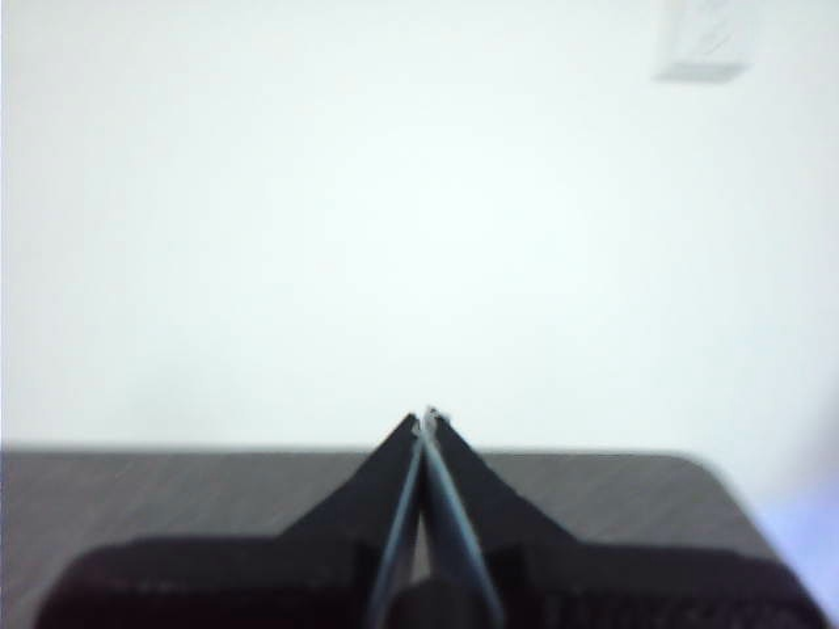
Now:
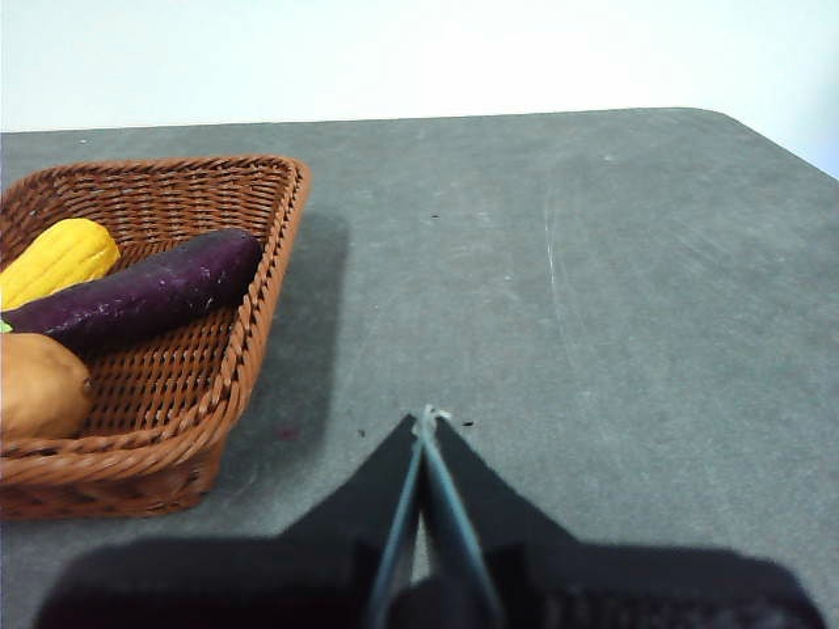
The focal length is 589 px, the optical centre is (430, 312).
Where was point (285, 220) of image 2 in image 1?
out of view
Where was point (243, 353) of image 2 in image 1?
out of view
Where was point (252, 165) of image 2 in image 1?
hidden
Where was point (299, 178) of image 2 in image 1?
out of view
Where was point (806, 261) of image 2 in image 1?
out of view
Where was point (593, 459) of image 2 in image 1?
out of view
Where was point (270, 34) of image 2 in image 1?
[320, 385]
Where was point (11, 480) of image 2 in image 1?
out of view
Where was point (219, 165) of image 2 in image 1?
hidden
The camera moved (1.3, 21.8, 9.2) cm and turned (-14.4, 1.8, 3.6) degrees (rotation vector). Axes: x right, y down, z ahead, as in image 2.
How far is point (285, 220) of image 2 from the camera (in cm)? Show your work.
Same point in image 1: out of view, so can't triangulate
Depth by eye ≈ 35.0 cm
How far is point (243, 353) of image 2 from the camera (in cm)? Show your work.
Same point in image 1: out of view, so can't triangulate
Depth by eye ≈ 24.3 cm
